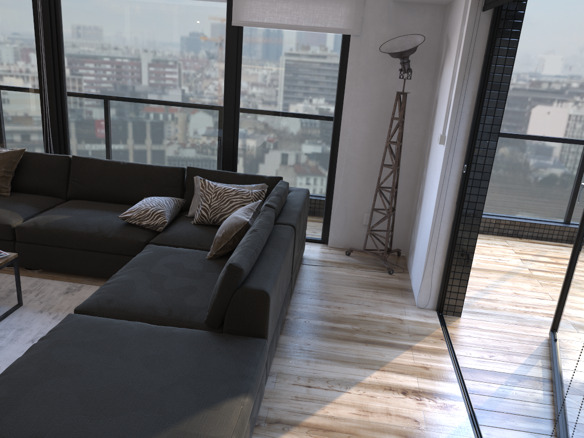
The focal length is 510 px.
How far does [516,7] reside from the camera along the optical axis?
2.90m

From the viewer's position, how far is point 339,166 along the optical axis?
432 centimetres

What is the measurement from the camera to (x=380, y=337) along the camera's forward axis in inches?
123

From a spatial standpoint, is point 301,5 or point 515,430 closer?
point 515,430

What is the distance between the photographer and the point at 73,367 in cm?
200

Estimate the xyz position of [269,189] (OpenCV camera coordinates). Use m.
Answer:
(-0.18, -0.29, 3.94)

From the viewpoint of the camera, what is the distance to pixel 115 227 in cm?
354

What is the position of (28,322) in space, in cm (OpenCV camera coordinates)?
(-155, 56, 297)

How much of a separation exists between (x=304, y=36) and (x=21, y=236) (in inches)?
103

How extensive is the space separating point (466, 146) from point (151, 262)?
2.06 m

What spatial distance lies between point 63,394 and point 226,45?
317 cm

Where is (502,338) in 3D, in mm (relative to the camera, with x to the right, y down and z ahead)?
(1375, 731, 3310)

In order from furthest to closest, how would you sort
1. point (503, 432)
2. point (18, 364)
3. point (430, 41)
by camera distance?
point (430, 41), point (503, 432), point (18, 364)

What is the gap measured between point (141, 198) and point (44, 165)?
0.87m

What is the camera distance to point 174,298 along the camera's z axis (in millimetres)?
2620

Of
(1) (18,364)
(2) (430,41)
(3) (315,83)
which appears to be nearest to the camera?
(1) (18,364)

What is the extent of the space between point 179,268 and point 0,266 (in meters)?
1.02

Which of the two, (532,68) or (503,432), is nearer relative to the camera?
(503,432)

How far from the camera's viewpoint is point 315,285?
12.4 feet

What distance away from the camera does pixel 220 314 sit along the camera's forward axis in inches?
94.1

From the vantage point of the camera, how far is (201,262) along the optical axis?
3.08 meters

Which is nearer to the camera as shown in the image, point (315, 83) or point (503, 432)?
point (503, 432)

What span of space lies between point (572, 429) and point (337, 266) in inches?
85.4
